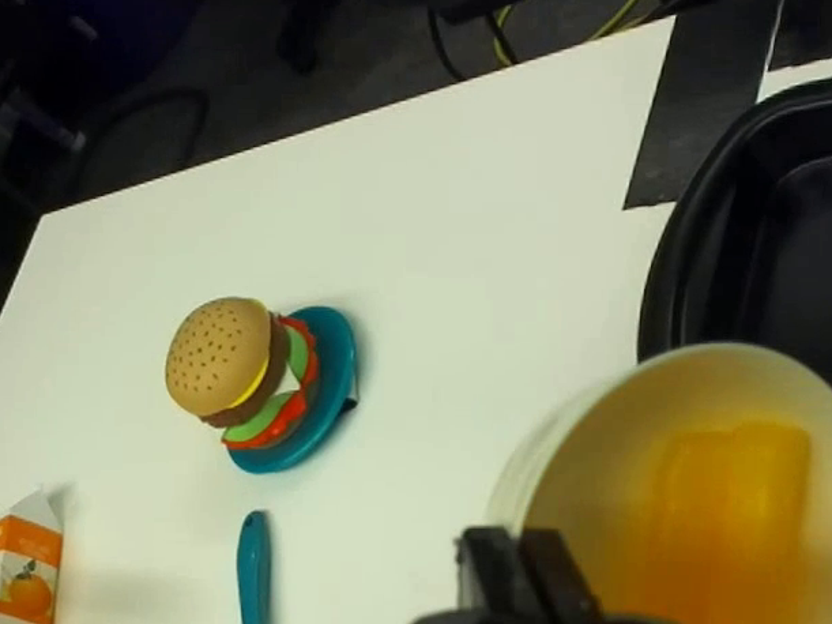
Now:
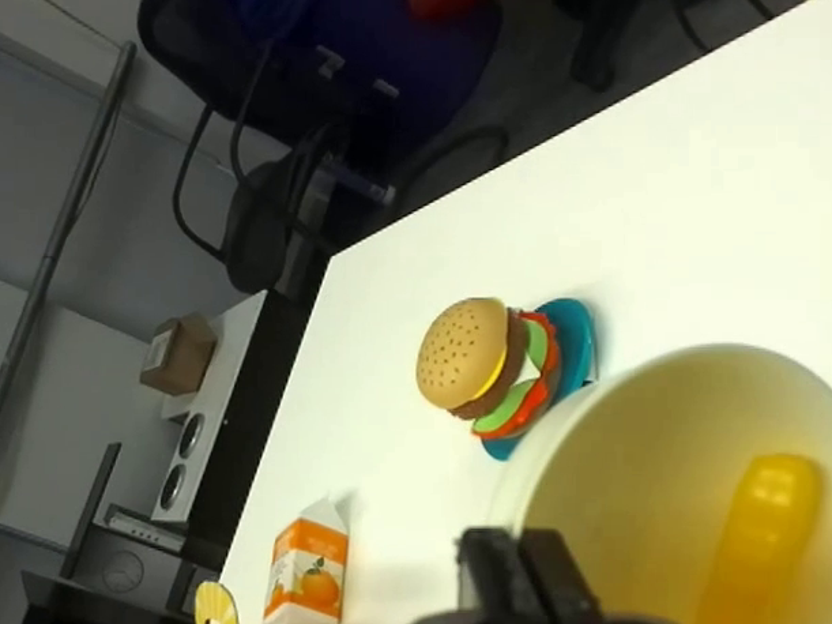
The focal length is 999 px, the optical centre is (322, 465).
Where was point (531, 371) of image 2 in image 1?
[291, 383]
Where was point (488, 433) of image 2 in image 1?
[238, 443]
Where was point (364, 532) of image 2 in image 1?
[82, 532]
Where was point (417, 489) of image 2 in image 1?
[147, 491]
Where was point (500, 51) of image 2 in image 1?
[205, 11]
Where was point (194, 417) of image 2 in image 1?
out of view
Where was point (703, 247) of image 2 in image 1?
[470, 275]
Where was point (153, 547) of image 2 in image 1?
out of view
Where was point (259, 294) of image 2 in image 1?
out of view
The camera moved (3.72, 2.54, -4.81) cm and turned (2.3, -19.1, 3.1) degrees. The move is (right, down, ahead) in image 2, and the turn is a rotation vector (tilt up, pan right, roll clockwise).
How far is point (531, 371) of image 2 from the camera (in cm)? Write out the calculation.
Match in image 1: (291, 383)
Lens distortion: small
Corrected for the turn = (291, 383) rotated by (-2.3, 19.1, -3.1) degrees = (629, 413)
Parallax in x = 629 − 531 = 98 px
Pixels from centre = 629 − 322 = 307 px
Depth = (focal length × move right − pixels from centre × move ahead) ÷ parallax = (999 × 3.72 − 307 × (-4.81)) ÷ 98 = (3716.28 − (-1476.67)) ÷ 98 = 5192.95 ÷ 98 = 53.0 cm
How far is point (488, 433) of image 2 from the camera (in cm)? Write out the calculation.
Match in image 1: (238, 443)
Lens distortion: small
Corrected for the turn = (238, 443) rotated by (-2.3, 19.1, -3.1) degrees = (576, 479)
Parallax in x = 576 − 488 = 88 px
Pixels from centre = 576 − 322 = 254 px
Depth = (focal length × move right − pixels from centre × move ahead) ÷ parallax = (999 × 3.72 − 254 × (-4.81)) ÷ 88 = (3716.28 − (-1221.74)) ÷ 88 = 4938.02 ÷ 88 = 56.1 cm
